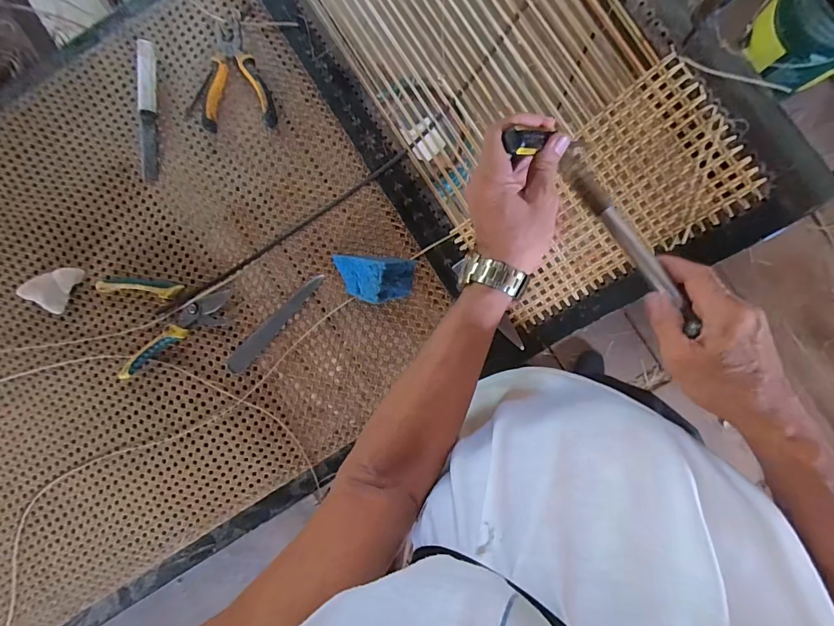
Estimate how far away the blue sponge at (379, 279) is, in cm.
51.7
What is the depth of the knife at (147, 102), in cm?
55.5
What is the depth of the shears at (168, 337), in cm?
54.9
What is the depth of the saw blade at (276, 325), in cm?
54.9
